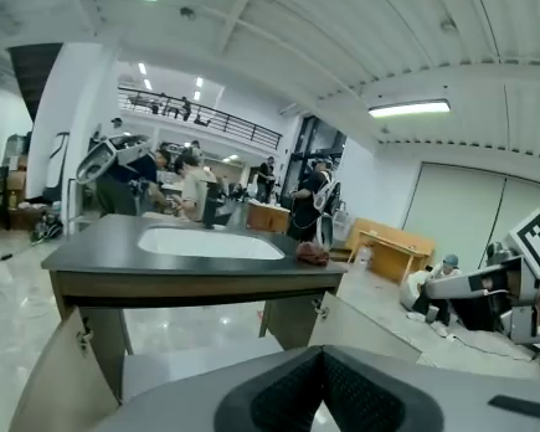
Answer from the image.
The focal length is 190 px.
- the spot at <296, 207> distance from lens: 92.5 in
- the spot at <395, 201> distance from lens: 139.2 in
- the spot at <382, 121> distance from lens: 120.2 in
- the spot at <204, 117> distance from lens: 258.6 in
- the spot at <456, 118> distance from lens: 72.7 in
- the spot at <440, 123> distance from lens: 86.3 in
